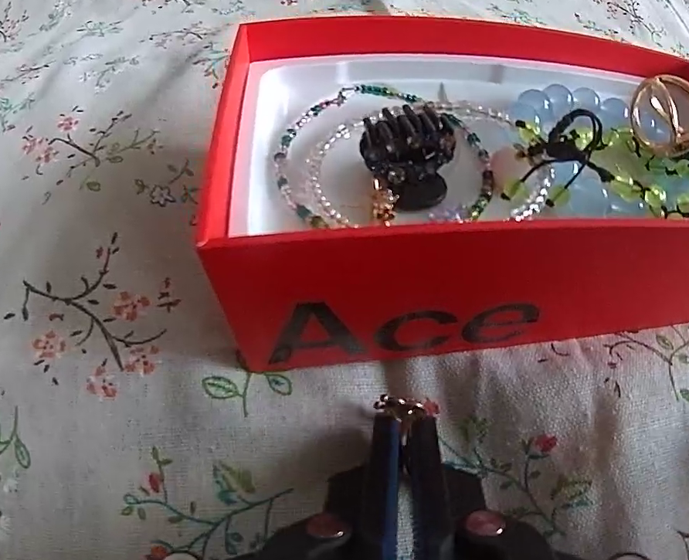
Q1. Find which of the spot at 613,170 and the spot at 209,347 lies farther from the camera. Reply in plain English.
A1. That would be the spot at 209,347.

Q2. Please compare the spot at 286,497 and the spot at 164,267 and say which is nearer to the camera. Reply in plain English.
A2. That's the spot at 286,497.

Q3. From the camera's point of view, which is nearer: the spot at 18,134 or the spot at 210,357? Reply in plain English.
A3. The spot at 210,357.

Q4. Depth to the spot at 76,191, please. A rough figure will do. Reply in plain English.
A4. Around 16 centimeters.

Q5. Between the spot at 76,191 and the spot at 164,267, what's the distance? A rough figure will do. Reply in plain English.
A5. Around 6 centimeters, point to point.

Q6. how far away is the spot at 210,357 from the spot at 18,134
A rough figure will do. Reply in plain English.
A6. Around 16 centimeters.

Q7. I want to know how far the spot at 613,170 is from the spot at 286,497. A rough figure will do. Reply in plain English.
A7. It comes to 12 centimeters.

